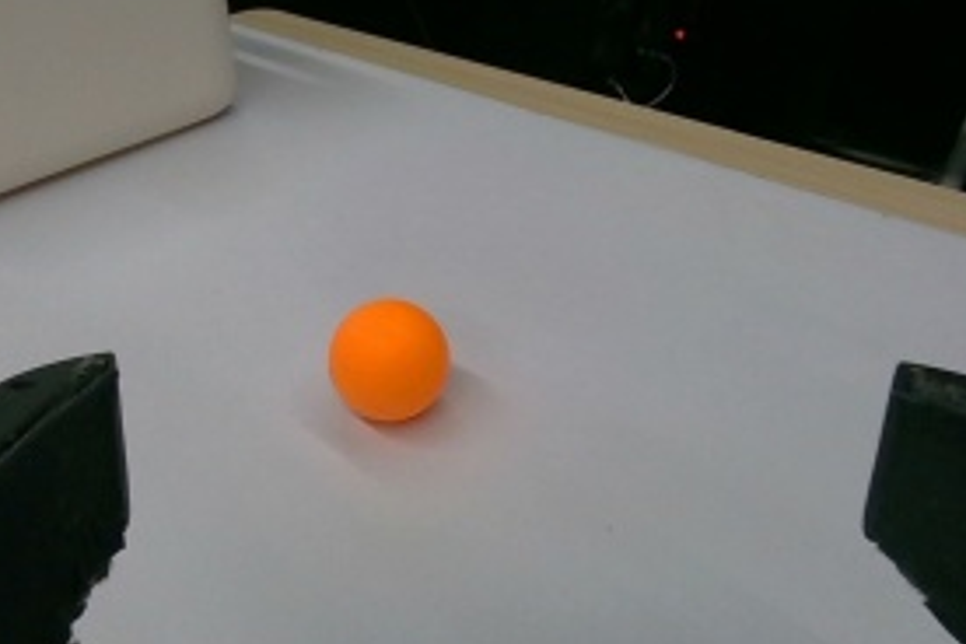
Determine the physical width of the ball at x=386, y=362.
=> The ball at x=386, y=362: about 3.9 cm.
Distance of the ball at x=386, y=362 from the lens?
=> Maybe 23.5 cm.
